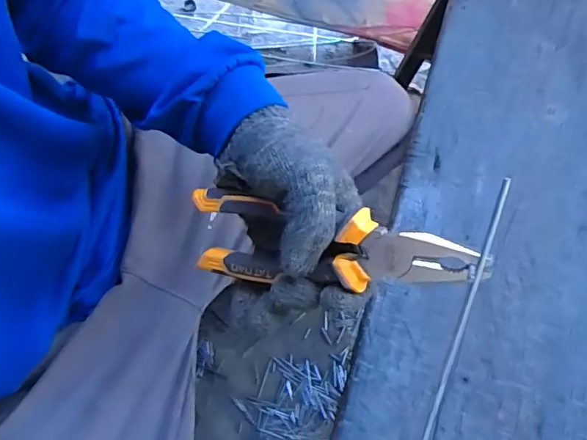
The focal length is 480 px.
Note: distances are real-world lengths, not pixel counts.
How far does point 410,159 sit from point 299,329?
438 mm

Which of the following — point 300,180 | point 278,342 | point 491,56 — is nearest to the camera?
point 300,180

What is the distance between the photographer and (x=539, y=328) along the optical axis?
1.559 ft

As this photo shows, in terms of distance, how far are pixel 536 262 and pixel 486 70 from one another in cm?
23.3

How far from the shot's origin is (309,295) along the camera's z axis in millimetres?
301

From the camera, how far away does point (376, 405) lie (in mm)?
446

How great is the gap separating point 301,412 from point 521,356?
449mm

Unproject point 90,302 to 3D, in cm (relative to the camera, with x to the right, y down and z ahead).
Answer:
(-17.5, 7.1, 41.4)

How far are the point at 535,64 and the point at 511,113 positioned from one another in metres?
0.076

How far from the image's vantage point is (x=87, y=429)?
1.275 feet

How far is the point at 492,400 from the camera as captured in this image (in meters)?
0.452

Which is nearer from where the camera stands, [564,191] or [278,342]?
[564,191]

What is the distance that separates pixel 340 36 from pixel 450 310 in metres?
0.739

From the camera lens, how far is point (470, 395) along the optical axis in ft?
1.484

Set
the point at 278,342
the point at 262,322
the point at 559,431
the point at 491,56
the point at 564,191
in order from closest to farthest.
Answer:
the point at 262,322
the point at 559,431
the point at 564,191
the point at 491,56
the point at 278,342

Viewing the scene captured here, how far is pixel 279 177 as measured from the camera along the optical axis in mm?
281

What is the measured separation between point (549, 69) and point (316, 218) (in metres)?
0.452

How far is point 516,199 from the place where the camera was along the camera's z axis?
518 millimetres

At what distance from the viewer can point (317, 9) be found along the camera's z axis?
35.97 inches

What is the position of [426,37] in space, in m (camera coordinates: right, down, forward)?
(0.241, -0.330, 0.877)

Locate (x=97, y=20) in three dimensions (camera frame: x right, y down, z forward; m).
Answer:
(-0.138, -0.140, 0.337)

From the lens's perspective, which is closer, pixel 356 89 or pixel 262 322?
pixel 262 322

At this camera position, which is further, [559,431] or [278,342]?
[278,342]
